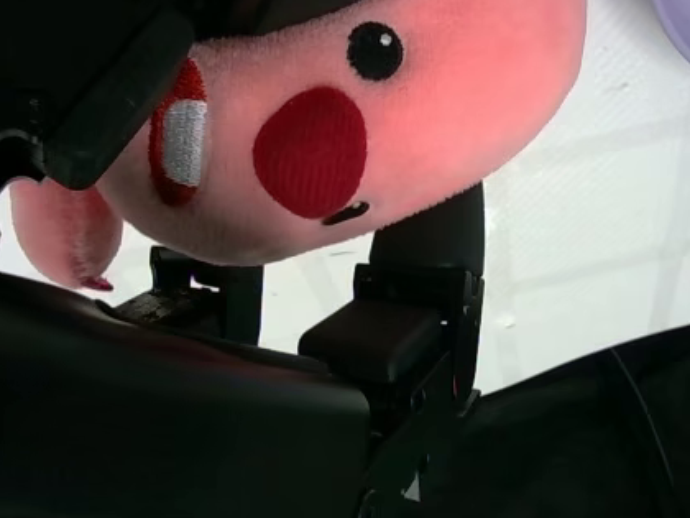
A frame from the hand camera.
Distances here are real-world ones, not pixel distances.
From the point at <99, 145> to the point at <375, 102> it is 1.8 in.
From the lens, the point at <603, 69> is about 9.0 in away.
Given the point at <611, 193> and the point at <375, 102>, the farther one from the lens is the point at <611, 193>.
The depth of the point at <130, 413> is 2.5 in.
The point at <23, 73> has a depth from the camera of 2.6 in.
